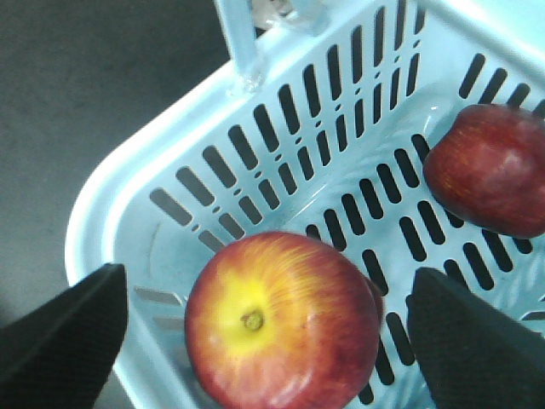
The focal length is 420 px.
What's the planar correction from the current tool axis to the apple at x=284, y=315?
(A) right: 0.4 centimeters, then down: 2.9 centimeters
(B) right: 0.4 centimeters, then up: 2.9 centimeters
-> A
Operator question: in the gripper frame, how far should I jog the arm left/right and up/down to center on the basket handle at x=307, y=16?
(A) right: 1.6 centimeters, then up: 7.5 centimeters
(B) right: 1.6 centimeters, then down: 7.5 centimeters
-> A
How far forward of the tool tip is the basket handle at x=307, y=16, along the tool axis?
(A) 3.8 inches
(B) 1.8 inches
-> A
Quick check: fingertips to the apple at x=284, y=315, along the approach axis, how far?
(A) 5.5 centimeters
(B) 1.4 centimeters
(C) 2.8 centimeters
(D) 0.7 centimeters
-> C
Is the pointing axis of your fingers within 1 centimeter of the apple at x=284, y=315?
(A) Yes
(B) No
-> B
